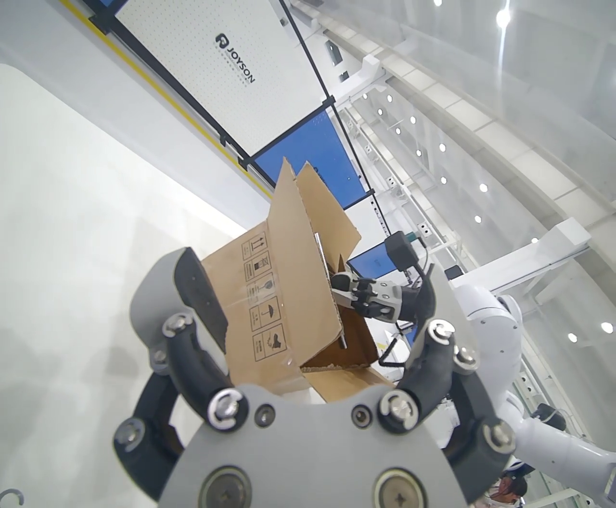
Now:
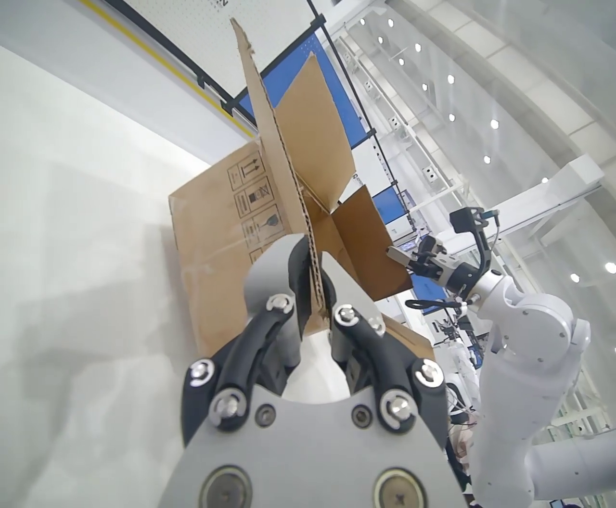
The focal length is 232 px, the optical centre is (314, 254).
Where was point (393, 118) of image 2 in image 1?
[390, 178]
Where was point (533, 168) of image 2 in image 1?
[523, 229]
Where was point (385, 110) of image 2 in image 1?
[382, 170]
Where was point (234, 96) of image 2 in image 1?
[250, 154]
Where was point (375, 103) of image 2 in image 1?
[374, 164]
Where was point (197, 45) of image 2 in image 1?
[223, 111]
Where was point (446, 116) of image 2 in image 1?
[439, 179]
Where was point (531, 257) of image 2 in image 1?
[527, 315]
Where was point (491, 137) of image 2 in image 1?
[480, 199]
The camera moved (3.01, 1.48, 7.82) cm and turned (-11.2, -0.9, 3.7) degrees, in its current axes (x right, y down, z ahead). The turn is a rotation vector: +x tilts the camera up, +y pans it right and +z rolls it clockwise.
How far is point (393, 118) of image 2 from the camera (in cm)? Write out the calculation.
Same point in image 1: (390, 178)
Lens distortion: small
Corrected for the turn = (390, 178) rotated by (11.2, 0.9, -3.7) degrees = (394, 117)
Shift in x = 394 - 393 = 1 px, too small to triangulate
Estimated depth ≈ 622.5 cm
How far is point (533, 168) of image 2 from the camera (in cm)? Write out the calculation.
Same point in image 1: (523, 229)
Lens distortion: too large to triangulate
Estimated depth ≈ 438.8 cm
